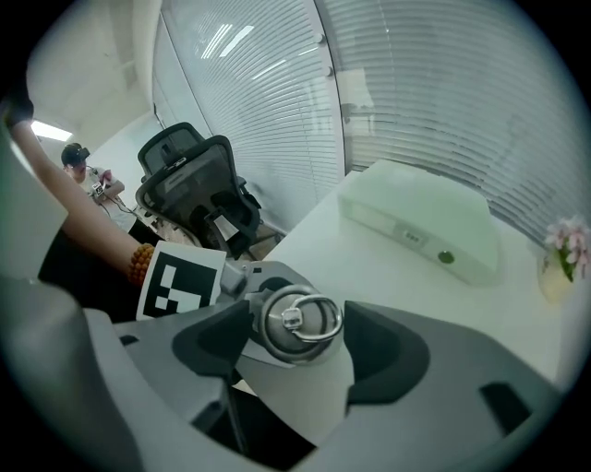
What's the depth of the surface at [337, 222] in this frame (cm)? About 30.9 cm from the camera.
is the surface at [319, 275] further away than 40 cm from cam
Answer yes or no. no
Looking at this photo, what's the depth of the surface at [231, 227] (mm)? 758 mm, roughly.
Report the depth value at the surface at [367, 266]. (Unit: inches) I'd say 8.8 in.
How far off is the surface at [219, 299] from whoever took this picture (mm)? The surface at [219, 299] sits about 115 mm away.
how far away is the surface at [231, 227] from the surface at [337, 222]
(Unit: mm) It comes to 648 mm.
